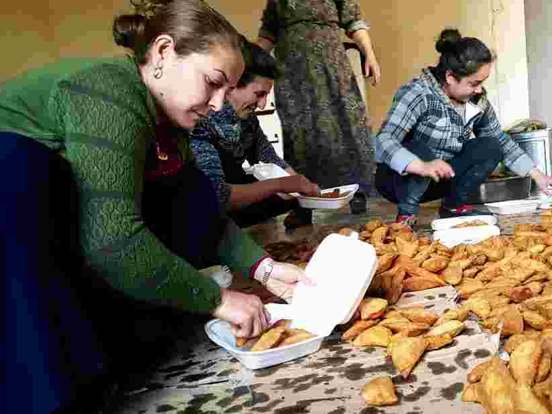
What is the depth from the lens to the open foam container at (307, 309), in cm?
96.9
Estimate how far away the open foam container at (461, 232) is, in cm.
158.2
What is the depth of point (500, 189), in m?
2.293
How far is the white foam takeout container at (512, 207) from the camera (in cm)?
205.5
